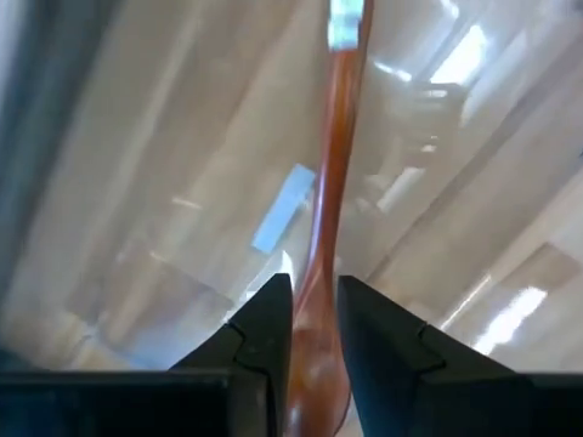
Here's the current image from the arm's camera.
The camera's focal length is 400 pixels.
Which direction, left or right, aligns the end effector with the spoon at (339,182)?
right
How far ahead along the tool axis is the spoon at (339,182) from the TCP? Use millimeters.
66
